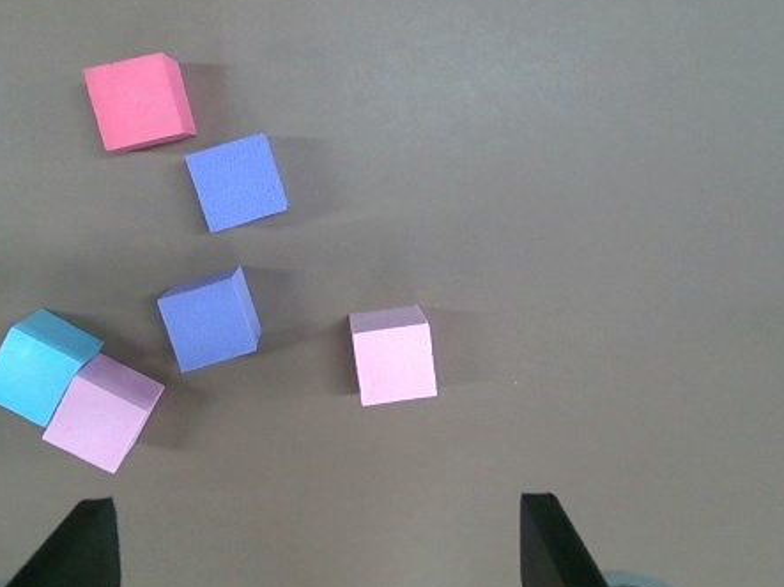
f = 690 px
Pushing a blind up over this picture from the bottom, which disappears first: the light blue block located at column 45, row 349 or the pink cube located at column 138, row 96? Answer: the light blue block
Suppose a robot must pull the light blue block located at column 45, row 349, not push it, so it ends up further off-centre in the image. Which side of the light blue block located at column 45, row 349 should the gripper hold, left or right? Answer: left
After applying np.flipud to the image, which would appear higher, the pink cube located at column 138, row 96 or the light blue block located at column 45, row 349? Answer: the light blue block
